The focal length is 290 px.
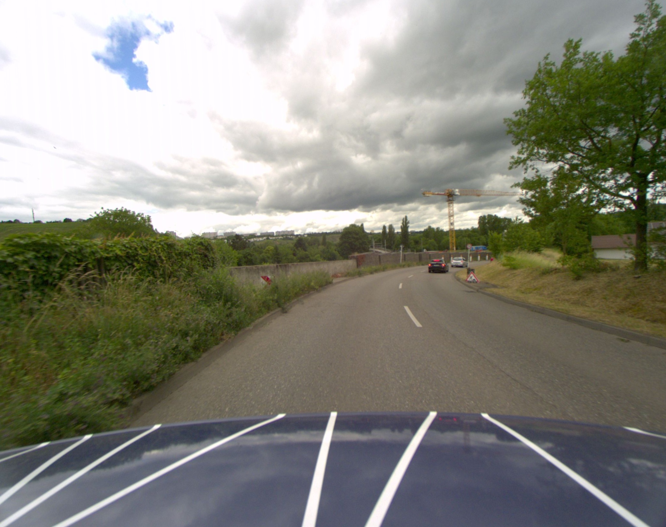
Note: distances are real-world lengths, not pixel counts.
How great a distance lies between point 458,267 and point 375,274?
62.2 feet

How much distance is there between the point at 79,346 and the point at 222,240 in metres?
63.9

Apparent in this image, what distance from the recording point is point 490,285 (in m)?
17.3

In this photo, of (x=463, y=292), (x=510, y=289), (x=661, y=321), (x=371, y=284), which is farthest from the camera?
(x=371, y=284)

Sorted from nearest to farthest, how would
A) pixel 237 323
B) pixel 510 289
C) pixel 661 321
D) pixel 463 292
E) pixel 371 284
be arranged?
pixel 237 323, pixel 661 321, pixel 510 289, pixel 463 292, pixel 371 284

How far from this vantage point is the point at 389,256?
39.2 meters

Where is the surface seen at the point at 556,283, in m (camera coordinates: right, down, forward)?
(9.02, 0.80, 11.76)

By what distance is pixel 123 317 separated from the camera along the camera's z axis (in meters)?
3.68

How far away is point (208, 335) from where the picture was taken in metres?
4.45

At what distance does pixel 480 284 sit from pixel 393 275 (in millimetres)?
9937

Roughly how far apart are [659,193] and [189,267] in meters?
11.8

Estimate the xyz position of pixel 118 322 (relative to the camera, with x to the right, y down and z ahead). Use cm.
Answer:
(-251, 70, 346)

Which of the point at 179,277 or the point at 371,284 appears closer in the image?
the point at 179,277

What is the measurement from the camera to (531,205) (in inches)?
599

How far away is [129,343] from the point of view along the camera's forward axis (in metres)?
3.42

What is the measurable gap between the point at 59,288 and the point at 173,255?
89.6 inches

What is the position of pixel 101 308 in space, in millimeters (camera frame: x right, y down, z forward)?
(-3153, 616, 4021)

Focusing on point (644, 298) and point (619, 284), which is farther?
point (619, 284)

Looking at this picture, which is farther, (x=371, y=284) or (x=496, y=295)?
(x=371, y=284)

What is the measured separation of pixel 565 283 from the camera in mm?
11202

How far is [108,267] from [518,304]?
11827 mm

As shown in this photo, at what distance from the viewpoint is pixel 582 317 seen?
803cm

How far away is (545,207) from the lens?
40.8ft
